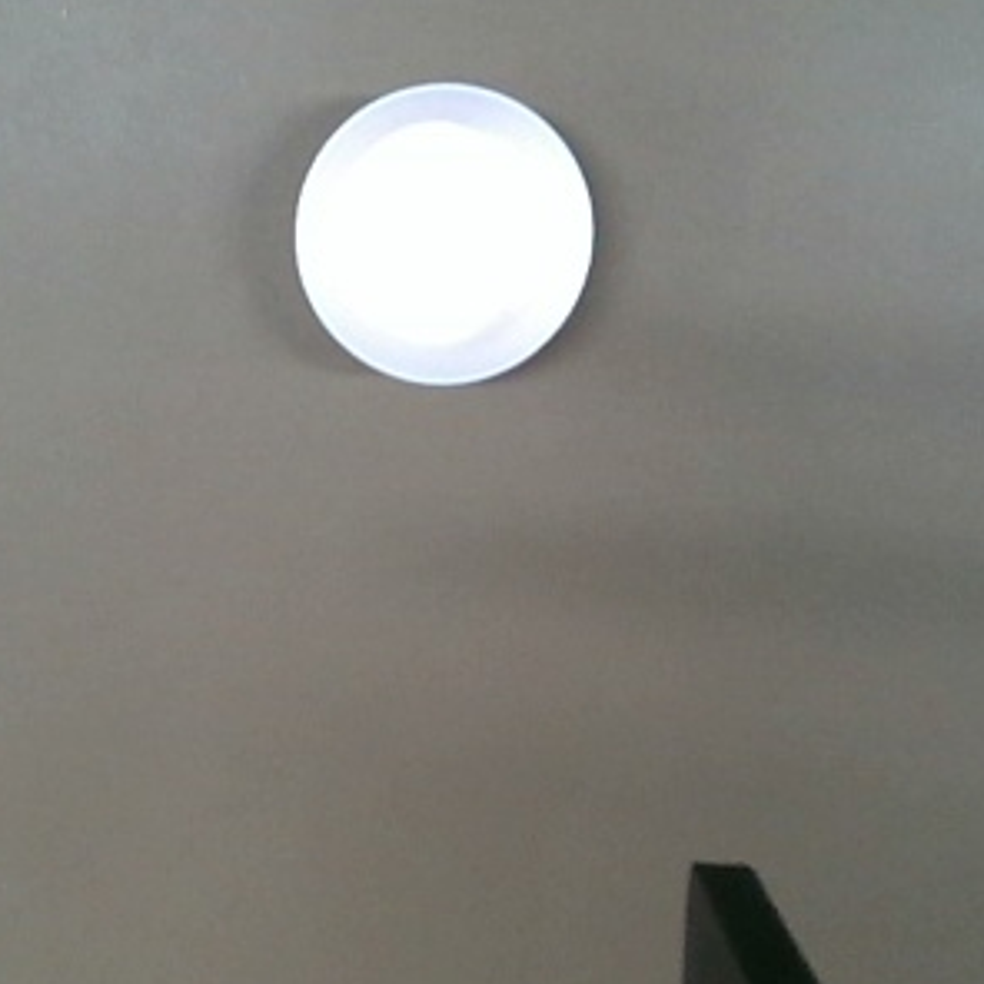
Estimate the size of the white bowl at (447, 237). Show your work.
Actual span ≈ 12.3 cm
Opposite edges: (445, 84), (445, 387)
Apparent span = 387 − 84 = 303 px
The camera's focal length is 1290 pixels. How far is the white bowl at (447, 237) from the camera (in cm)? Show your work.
Depth = focal length × actual span ÷ apparent span = 1290 × 12.3 ÷ 303 = 52.4 cm
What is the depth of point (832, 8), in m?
0.543
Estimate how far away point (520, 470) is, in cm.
58.2
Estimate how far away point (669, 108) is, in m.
0.552
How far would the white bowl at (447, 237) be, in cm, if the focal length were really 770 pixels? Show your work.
Depth = focal length × actual span ÷ apparent span = 770 × 12.3 ÷ 303 = 31.3 cm
